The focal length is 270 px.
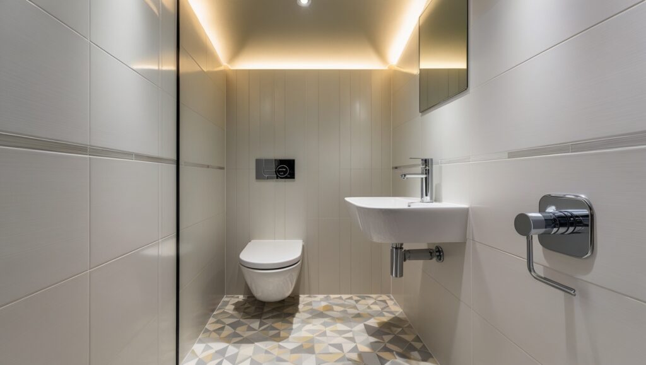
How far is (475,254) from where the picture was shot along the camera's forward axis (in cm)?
113

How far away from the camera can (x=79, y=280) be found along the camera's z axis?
2.51 ft

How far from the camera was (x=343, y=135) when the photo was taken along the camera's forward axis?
2258mm

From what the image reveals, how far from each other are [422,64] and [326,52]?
33.3 inches

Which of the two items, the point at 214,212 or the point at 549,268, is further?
the point at 214,212

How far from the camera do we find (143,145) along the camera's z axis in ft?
3.61

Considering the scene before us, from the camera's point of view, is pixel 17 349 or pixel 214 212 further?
pixel 214 212

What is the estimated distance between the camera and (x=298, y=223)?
7.37 ft

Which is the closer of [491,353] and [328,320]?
[491,353]

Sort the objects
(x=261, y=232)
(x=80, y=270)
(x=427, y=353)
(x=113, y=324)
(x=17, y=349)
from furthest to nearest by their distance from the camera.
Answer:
(x=261, y=232) > (x=427, y=353) > (x=113, y=324) > (x=80, y=270) > (x=17, y=349)

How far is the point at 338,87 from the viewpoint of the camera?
7.39ft

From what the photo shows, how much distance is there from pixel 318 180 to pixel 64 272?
1.69 meters

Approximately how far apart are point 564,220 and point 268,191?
1.90 m

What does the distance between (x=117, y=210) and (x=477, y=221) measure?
1387 mm

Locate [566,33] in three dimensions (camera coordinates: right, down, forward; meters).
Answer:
(0.67, -0.41, 0.73)

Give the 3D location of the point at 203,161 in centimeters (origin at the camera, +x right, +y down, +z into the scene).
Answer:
(-79, -14, 177)

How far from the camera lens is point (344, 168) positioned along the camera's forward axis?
2266 millimetres

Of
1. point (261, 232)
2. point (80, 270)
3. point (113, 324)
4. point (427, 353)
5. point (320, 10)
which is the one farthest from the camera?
point (261, 232)

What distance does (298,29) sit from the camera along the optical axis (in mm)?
1967

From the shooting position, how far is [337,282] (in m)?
2.26

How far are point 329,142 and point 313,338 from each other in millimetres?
1448

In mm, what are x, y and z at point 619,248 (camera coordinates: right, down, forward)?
(675, 149, 606)

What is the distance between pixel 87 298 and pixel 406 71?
6.82 feet
